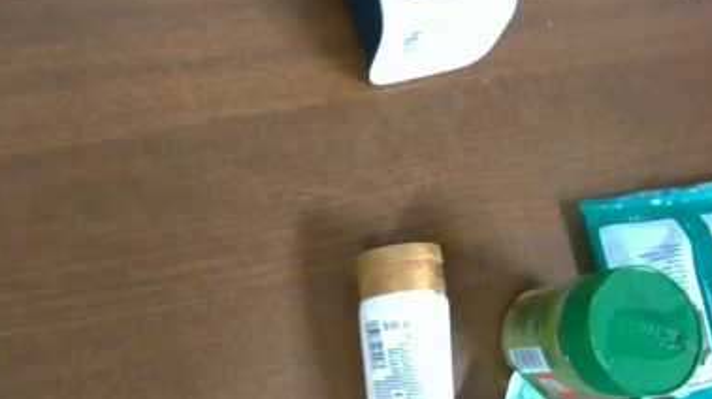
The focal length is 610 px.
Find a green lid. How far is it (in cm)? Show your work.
Pixel: (628, 320)
Endpoints: (560, 332), (701, 332)
Size in pixels = 701 - 560 = 141 px
Actual size: about 7.2 cm
Distance from the camera = focal length * actual size / size in pixels = 610 * 7.2 / 141 = 31.1 cm
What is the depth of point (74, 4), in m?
0.372
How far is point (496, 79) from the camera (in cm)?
41.9
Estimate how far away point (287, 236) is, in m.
0.369
